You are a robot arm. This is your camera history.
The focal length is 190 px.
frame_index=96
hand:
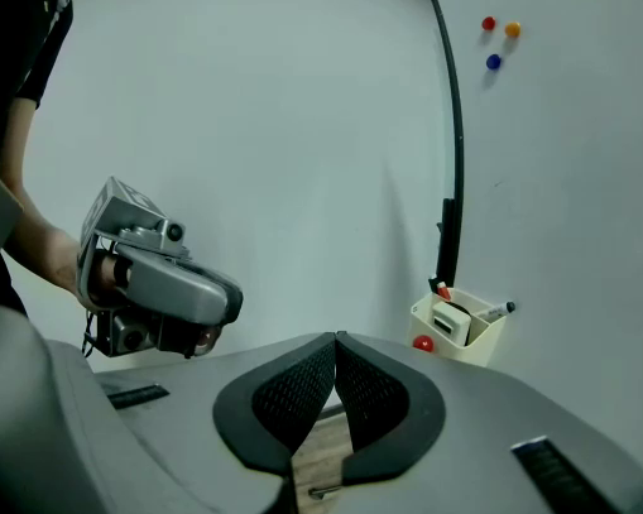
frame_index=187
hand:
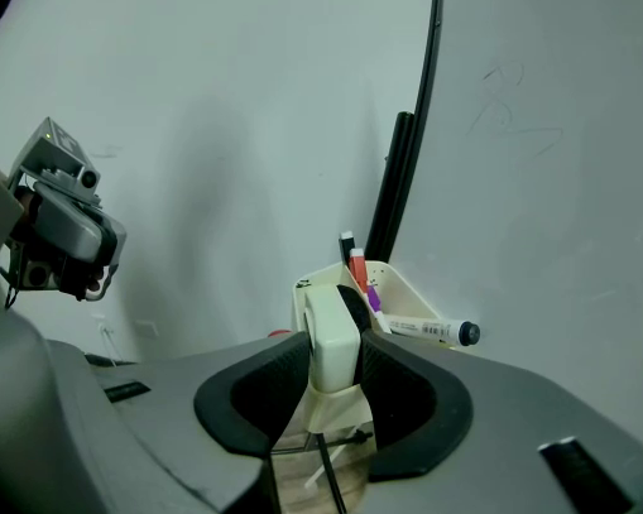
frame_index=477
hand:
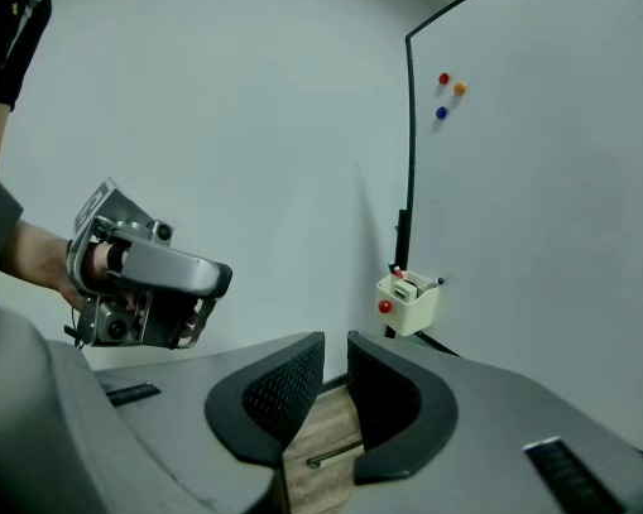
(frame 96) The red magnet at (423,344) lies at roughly 23.8 cm from the camera.
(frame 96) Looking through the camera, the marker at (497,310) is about 20.8 cm away.
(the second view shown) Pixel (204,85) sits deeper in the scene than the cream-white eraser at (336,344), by 27.3 cm.
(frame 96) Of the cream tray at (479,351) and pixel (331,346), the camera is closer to pixel (331,346).
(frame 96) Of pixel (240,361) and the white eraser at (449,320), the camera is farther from the white eraser at (449,320).
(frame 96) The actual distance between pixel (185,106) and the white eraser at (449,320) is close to 90.1 cm.
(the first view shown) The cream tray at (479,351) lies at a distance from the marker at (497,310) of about 6.5 cm.
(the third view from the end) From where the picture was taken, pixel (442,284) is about 28.3 cm away.
